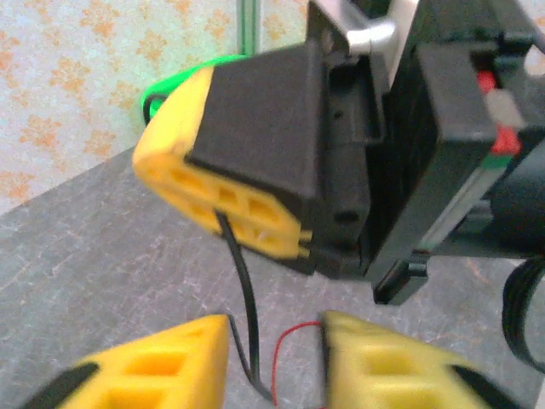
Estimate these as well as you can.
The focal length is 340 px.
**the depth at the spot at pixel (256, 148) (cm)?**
8.1 centimetres

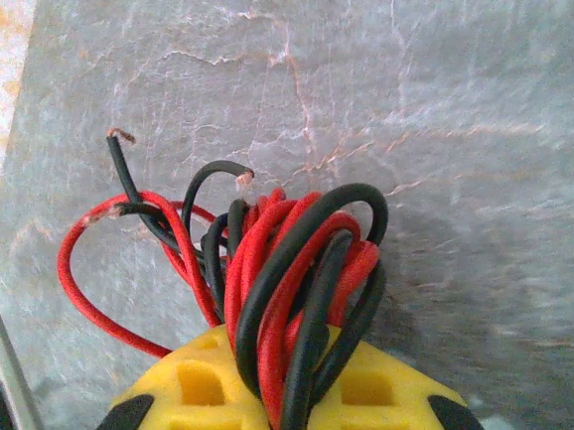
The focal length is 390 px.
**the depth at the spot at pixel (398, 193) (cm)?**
11.9 centimetres

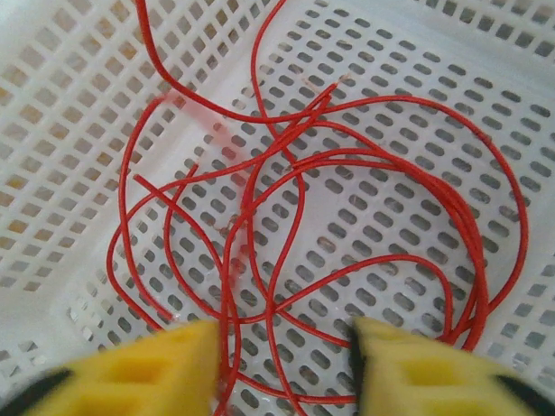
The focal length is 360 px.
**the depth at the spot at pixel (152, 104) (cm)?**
20.0 centimetres

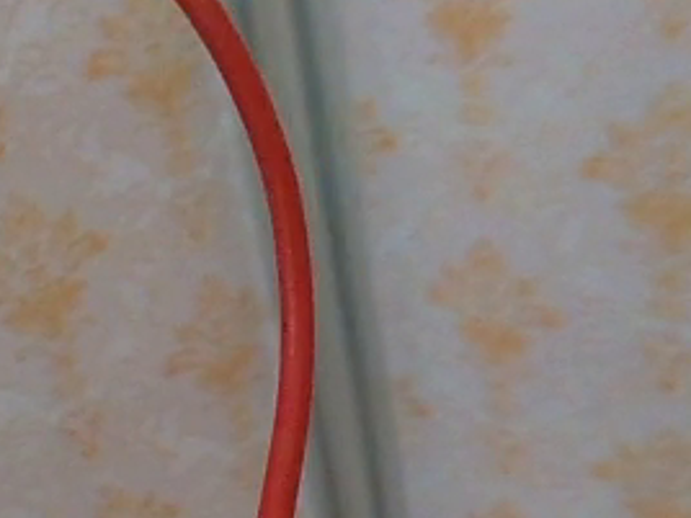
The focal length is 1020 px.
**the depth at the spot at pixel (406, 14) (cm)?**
37.2 centimetres

